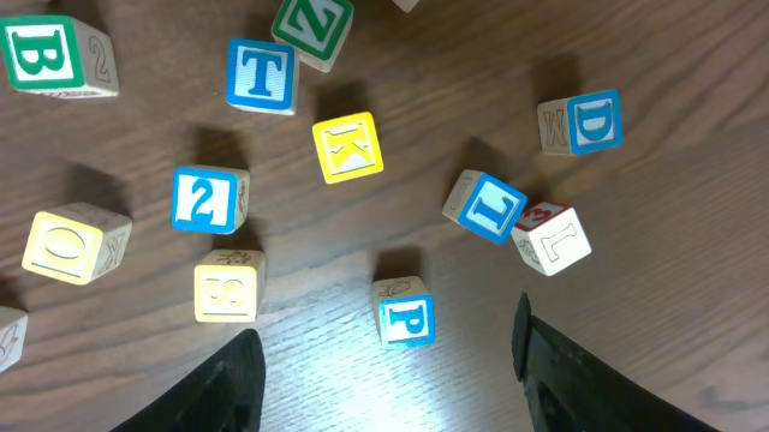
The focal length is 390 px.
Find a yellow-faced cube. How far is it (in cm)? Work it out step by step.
Position in the image: (231, 270)
Edge pixels: (230, 250), (230, 322)
Span in pixels = 322 − 250 = 72 px
Real span ≈ 3.9 cm
Depth = focal length × real span ÷ span in pixels = 390 × 3.9 ÷ 72 = 21.1 cm
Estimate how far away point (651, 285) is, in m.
0.268
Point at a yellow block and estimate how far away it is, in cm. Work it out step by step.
Position in the image: (65, 240)
Edge pixels: (54, 277), (72, 219)
Span in pixels = √((72 − 54)² + (277 − 219)²) = 61 px
Real span ≈ 3.0 cm
Depth = focal length × real span ÷ span in pixels = 390 × 3.0 ÷ 61 = 19.2 cm
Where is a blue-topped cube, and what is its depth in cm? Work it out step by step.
Position in the image: (262, 71)
Edge pixels: (228, 73), (297, 80)
Span in pixels = √((297 − 228)² + (80 − 73)²) = 69 px
Real span ≈ 3.2 cm
Depth = focal length × real span ÷ span in pixels = 390 × 3.2 ÷ 69 = 18.1 cm
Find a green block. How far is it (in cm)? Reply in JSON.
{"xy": [310, 28], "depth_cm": 18.4}
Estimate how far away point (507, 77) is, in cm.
23.2
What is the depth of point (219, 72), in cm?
21.0
